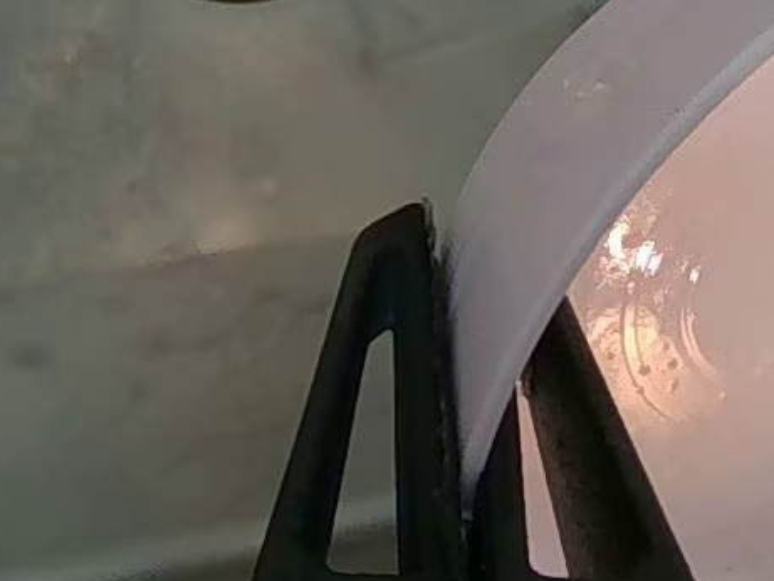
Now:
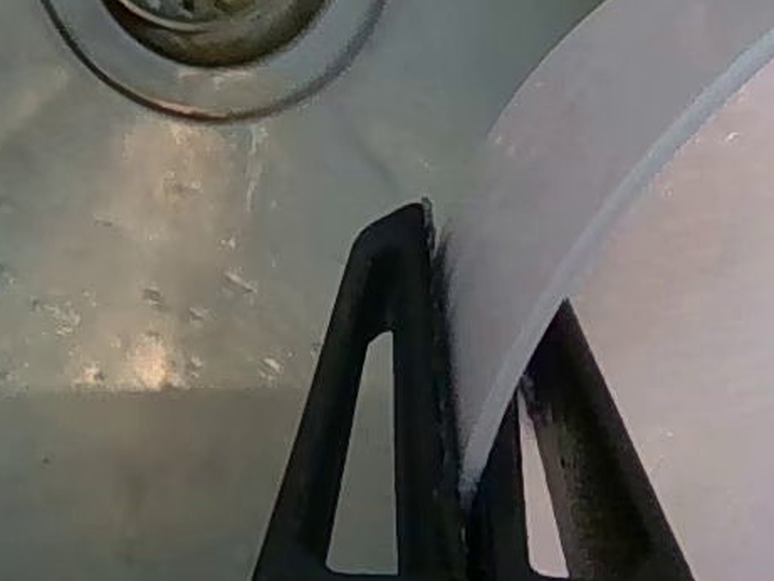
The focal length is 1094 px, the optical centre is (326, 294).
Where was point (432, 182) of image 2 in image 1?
[458, 32]
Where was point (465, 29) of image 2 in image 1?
out of view
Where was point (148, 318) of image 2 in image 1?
[229, 187]
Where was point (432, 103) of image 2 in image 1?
out of view
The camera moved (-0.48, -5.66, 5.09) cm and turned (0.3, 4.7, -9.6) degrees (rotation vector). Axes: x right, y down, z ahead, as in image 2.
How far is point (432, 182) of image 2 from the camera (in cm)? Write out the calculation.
Match in image 1: (458, 32)
Lens distortion: small
Corrected for the turn = (458, 32) rotated by (-0.3, -4.7, 9.6) degrees = (409, 58)
Disparity in y = 58 - 182 = -124 px
Pixels from centre = 58 - 294 = -236 px
Depth = (focal length * move down - pixels from centre * move ahead) / disparity = (1094 * (-5.66) - (-236) * 5.09) / (-124) = (-6192.04 - (-1201.24)) / (-124) = -4990.8 / (-124) = 40.2 cm
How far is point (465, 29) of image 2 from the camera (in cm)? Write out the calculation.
Match in image 1: out of view, so can't triangulate
Depth by eye: about 38.4 cm
